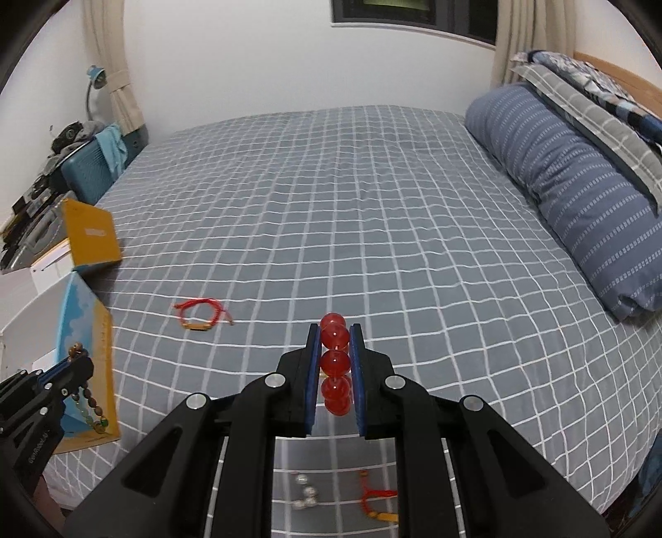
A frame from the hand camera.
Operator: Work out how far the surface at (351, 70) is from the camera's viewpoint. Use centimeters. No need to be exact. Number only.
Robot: 79
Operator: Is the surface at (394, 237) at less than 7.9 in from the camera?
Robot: nope
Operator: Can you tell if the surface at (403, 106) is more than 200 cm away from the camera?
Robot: nope
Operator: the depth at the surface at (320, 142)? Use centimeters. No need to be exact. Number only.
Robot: 74
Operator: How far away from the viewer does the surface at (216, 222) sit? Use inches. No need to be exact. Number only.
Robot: 19
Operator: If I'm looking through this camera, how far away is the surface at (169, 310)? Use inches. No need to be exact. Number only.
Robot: 13
